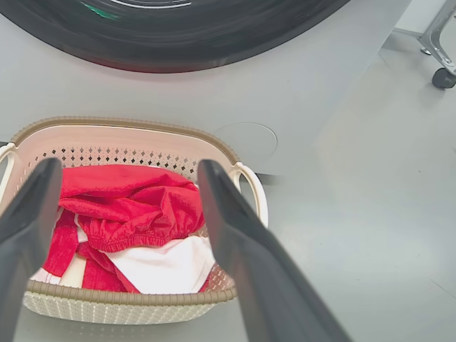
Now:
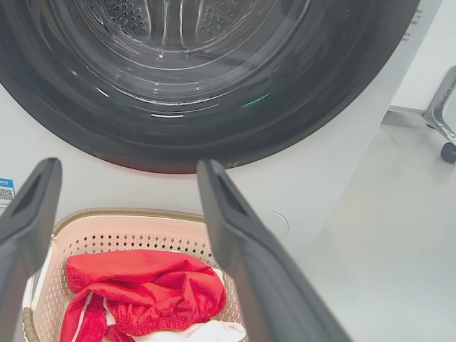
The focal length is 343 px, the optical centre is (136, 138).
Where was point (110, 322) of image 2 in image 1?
[82, 238]
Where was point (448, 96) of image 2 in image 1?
[447, 21]
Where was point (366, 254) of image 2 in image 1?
[351, 175]
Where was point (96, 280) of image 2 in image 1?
[66, 196]
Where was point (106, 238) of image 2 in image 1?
[78, 151]
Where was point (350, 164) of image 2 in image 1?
[356, 72]
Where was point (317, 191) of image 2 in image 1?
[314, 103]
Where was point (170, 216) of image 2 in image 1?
[149, 127]
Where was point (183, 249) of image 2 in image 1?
[163, 164]
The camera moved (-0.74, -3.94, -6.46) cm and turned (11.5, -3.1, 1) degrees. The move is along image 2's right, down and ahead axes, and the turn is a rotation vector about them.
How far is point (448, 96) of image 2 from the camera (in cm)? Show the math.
Match in image 1: (447, 21)
Lens distortion: too large to triangulate
Depth ≈ 98.7 cm
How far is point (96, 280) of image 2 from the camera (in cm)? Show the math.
Match in image 1: (66, 196)
Lens distortion: small
With the camera's turn undone = (66, 196) rotated by (-11.5, 3.1, -1) degrees = (83, 271)
Parallax in x = 83 − 96 = -13 px
Pixels from centre = 83 − 136 = -53 px
Depth = (focal length × move right − pixels from centre × move ahead) ÷ parallax = (343 × (-0.74) − (-53) × (-6.46)) ÷ (-13) = (-253.82 − 342.38) ÷ (-13) = -596.2 ÷ (-13) = 45.9 cm
